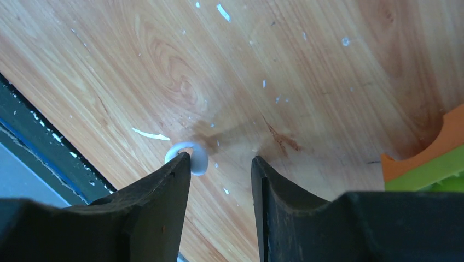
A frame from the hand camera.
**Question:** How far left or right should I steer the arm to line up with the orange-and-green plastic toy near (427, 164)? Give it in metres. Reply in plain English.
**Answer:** Looks like 0.080 m right.

